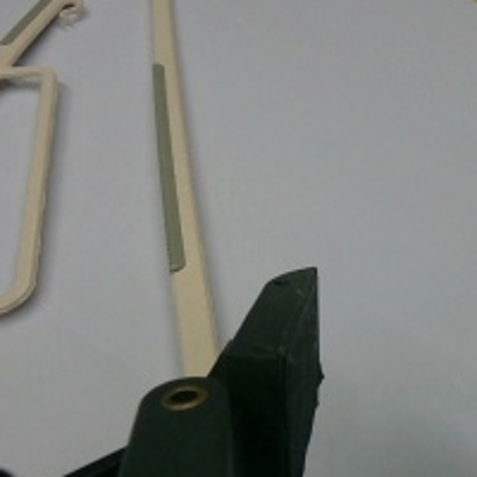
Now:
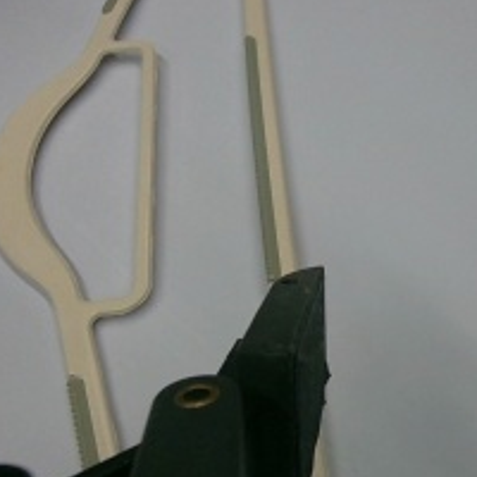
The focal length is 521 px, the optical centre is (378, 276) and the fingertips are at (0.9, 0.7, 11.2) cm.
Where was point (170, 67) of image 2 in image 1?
[73, 93]
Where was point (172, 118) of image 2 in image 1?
[71, 133]
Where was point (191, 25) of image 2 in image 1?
[98, 57]
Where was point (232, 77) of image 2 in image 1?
[139, 98]
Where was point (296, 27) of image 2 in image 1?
[206, 58]
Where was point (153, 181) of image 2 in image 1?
[45, 189]
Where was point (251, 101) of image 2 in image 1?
[158, 117]
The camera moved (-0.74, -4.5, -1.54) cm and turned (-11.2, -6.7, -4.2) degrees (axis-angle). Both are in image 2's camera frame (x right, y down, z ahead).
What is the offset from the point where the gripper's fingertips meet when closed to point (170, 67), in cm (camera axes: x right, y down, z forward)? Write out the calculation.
Match in image 1: (73, 93)
Lens distortion: small
With the camera's turn undone = (73, 93) rotated by (11.2, 6.7, 4.2) degrees = (144, -37)
Disparity in y = -37 - 67 = -104 px
Pixels from centre = -37 - 276 = -313 px
Depth = (focal length * move down - pixels from centre * move ahead) / disparity = (521 * (-4.5) - (-313) * (-1.54)) / (-104) = (-2344.5 - 482.02) / (-104) = -2826.52 / (-104) = 27.2 cm
Right of the camera = (x - centre x) * depth / focal length = (170 - 378) * 27.2 / 521 = -10.9 cm
Down from the camera = (y - centre y) * depth / focal length = (67 - 276) * 27.2 / 521 = -10.9 cm
Offset = (right, down, depth) - fingertips = (-10.9, -10.9, 27.2) - (0.9, 0.7, 11.2) = (-11.8, -11.6, 16.0) cm
If I closed now, would that point be between the fingertips? no
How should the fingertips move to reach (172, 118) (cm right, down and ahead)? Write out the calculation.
Match in image 1: (71, 133)
Lens distortion: small
With the camera's turn undone = (71, 133) rotated by (11.2, 6.7, 4.2) degrees = (143, 7)
Disparity in y = 7 - 118 = -111 px
Pixels from centre = 7 - 276 = -269 px
Depth = (focal length * move down - pixels from centre * move ahead) / disparity = (521 * (-4.5) - (-269) * (-1.54)) / (-111) = (-2344.5 - 414.26) / (-111) = -2758.76 / (-111) = 24.9 cm
Right of the camera = (x - centre x) * depth / focal length = (172 - 378) * 24.9 / 521 = -9.8 cm
Down from the camera = (y - centre y) * depth / focal length = (118 - 276) * 24.9 / 521 = -7.6 cm
Offset = (right, down, depth) - fingertips = (-9.8, -7.6, 24.9) - (0.9, 0.7, 11.2) = (-10.7, -8.3, 13.7) cm
If I closed now, would that point be between the fingertips? no
